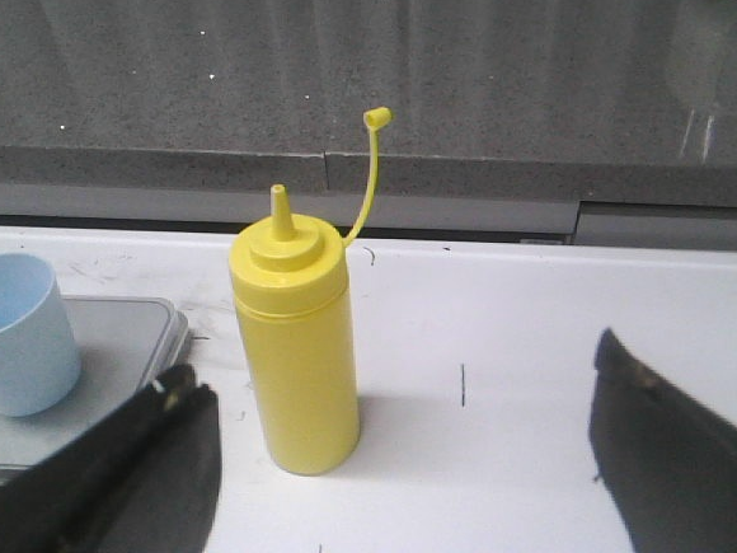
[request] If a waterline drawn on the image rose steadily from its bottom edge, which of the yellow seasoning bottle at 287,257 or the pale blue cup would it reach last?
[reply] the yellow seasoning bottle
[request] Would the pale blue cup have a bigger row number than the yellow seasoning bottle at 287,257 in an image array where row 0 is the top?
[reply] yes
[request] If tape were laid horizontally from the left edge of the picture, which would it reach using less tape, the pale blue cup or the yellow seasoning bottle at 287,257?
[reply] the pale blue cup
[request] Viewed from the camera, which direction does the pale blue cup move if it trades places with the yellow seasoning bottle at 287,257: left or right?
[reply] right
